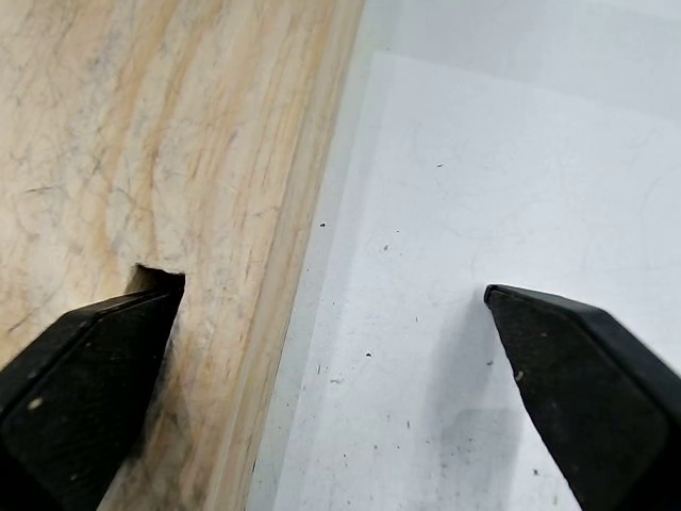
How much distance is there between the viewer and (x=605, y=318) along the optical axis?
6.2 cm

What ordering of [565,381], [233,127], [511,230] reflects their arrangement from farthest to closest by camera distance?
[511,230] > [233,127] > [565,381]

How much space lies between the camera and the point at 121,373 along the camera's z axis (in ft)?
0.227

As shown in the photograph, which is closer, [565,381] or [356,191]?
[565,381]

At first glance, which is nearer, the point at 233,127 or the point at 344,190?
the point at 233,127

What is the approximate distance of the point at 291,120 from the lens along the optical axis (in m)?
0.090

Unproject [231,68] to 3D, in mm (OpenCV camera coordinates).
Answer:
(-31, -59, 93)

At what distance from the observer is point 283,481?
99mm

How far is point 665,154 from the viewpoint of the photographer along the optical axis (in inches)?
4.55

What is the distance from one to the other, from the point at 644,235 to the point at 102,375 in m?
0.162

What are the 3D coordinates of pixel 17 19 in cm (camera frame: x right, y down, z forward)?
(-10.1, -8.0, 9.6)

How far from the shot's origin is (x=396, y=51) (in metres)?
0.131

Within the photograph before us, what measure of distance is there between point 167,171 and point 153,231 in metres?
0.017

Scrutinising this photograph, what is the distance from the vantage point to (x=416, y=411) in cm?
10.2

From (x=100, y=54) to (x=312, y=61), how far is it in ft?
0.226

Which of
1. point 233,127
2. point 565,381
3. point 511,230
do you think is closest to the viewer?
point 565,381

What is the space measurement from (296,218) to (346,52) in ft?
0.241

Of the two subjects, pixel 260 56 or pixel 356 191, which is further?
pixel 356 191

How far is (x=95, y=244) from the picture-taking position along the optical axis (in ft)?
0.276

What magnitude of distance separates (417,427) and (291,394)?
1.62 inches

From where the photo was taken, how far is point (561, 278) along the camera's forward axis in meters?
0.108

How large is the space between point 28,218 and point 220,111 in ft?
0.210

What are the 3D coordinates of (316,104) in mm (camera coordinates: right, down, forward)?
(-6, -51, 97)
